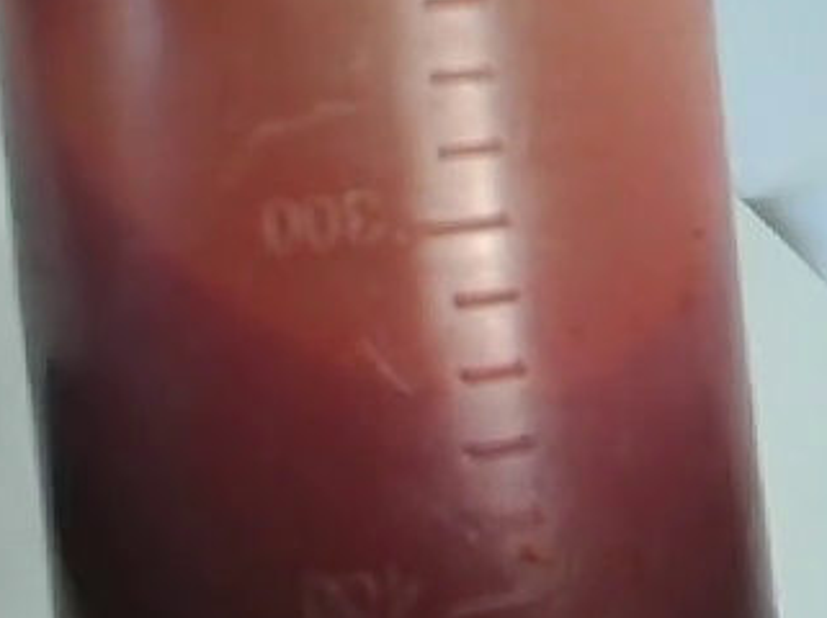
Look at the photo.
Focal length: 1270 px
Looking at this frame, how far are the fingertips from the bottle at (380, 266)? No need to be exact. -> 0.05 metres
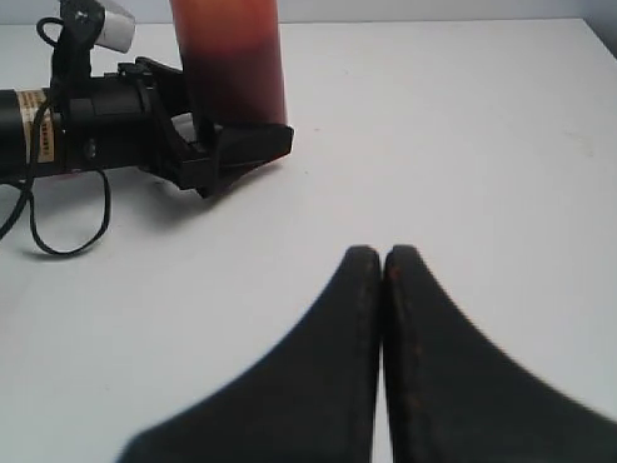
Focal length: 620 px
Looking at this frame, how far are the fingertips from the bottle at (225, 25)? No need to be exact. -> 0.35 metres
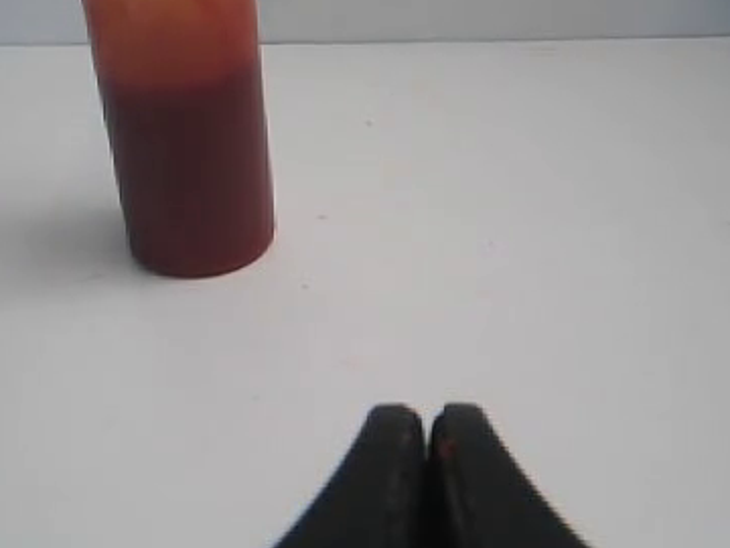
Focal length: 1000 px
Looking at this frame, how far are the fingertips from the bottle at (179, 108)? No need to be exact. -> 0.35 metres
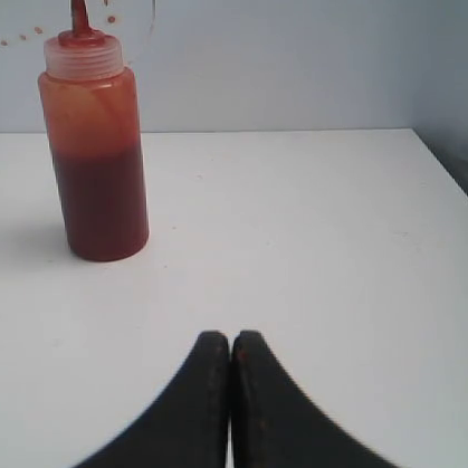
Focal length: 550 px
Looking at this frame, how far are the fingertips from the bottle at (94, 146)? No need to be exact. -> 0.35 metres
